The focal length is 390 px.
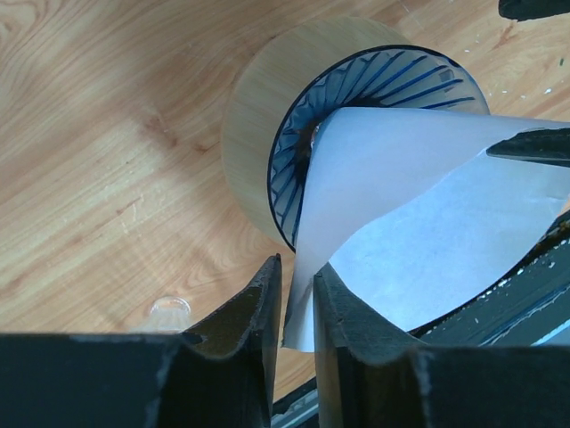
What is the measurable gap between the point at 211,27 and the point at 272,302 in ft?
0.71

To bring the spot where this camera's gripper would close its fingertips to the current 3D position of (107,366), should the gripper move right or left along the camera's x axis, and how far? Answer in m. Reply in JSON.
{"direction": "left", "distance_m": 0.020}

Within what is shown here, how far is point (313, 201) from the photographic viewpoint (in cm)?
14.1

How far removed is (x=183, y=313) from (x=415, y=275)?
0.24 metres

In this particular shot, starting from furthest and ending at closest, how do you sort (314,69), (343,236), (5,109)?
(5,109) → (314,69) → (343,236)

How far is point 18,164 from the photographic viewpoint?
0.26 metres

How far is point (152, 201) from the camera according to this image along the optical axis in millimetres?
292

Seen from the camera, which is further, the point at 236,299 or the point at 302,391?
the point at 302,391

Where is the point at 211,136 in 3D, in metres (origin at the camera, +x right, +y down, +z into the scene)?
(-0.053, -0.056, 0.284)

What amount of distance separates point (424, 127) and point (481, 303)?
34.9 centimetres

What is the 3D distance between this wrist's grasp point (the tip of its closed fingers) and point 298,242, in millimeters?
17

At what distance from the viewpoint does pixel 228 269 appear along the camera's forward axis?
0.33m

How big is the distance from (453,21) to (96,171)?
0.947 ft

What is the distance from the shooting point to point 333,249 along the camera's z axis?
0.12m

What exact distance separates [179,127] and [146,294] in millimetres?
139

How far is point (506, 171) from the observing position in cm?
13.7

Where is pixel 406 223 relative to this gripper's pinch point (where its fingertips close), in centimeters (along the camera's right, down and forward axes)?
(4.5, -1.5, 0.5)

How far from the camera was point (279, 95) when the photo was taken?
177mm

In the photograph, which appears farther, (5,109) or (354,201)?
(5,109)

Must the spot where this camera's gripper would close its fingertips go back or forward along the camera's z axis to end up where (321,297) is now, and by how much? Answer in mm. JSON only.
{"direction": "back", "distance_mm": 48}

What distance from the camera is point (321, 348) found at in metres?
0.10

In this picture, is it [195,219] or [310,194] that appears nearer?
[310,194]

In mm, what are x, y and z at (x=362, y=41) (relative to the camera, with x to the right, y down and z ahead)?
(36, -80, 177)

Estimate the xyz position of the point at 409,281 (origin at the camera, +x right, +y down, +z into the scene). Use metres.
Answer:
(0.049, 0.027, 0.151)

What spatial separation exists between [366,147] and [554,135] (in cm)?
5.9

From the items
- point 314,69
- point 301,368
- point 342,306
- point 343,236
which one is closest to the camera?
point 342,306

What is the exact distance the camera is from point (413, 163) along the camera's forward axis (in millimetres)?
131
